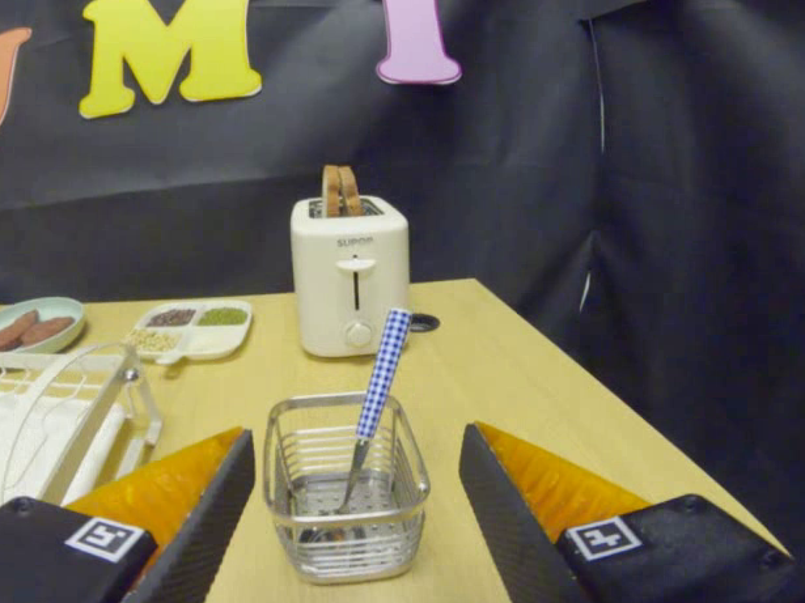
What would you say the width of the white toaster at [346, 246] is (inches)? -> 4.7 inches
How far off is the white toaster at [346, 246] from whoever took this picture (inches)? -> 16.3 inches
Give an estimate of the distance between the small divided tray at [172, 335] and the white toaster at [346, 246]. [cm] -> 27.2 centimetres
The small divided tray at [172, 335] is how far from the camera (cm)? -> 49.8 centimetres
